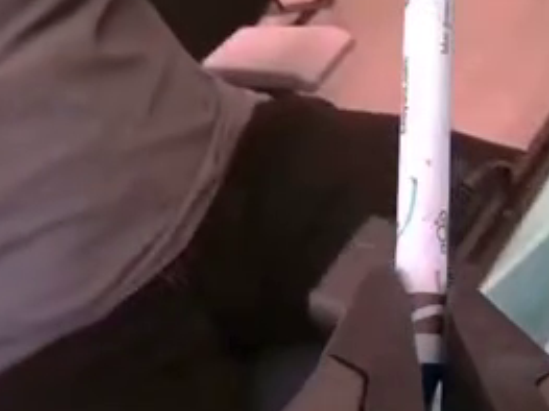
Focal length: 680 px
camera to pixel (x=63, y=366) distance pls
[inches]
Close to 20.2 in.
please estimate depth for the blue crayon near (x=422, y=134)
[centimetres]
About 10.7 cm from the camera.
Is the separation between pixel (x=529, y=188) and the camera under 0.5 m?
Yes
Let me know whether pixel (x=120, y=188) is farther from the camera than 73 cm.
No
